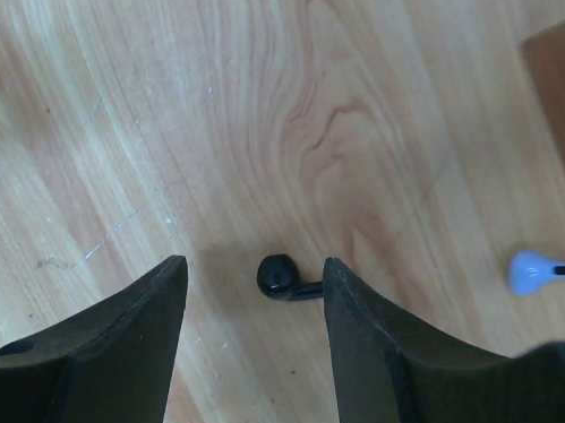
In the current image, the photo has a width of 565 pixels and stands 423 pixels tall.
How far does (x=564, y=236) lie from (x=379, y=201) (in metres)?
0.07

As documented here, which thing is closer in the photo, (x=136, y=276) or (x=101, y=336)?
(x=101, y=336)

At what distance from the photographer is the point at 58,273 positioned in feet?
0.54

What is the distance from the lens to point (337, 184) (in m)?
0.16

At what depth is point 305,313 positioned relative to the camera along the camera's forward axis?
0.17m

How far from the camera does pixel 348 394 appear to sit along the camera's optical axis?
10.4 cm

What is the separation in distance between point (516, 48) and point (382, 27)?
47 millimetres

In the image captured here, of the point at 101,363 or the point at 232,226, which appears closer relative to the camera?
the point at 101,363

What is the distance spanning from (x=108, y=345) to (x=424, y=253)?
121 mm

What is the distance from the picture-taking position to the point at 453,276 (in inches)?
6.54

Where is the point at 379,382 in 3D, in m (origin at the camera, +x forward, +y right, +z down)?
(0.074, 0.016, 0.029)

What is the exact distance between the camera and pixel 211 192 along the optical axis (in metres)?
0.16

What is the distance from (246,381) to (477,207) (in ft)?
0.36

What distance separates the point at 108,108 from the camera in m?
0.15

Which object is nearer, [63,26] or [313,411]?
[63,26]

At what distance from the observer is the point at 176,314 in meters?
0.13

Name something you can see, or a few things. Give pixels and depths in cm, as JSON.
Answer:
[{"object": "pale purple earbud", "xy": [548, 270], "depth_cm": 15.3}, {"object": "black earbud", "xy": [279, 277], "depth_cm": 16.0}]

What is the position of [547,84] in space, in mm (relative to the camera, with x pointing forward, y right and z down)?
(146, 87, -42)
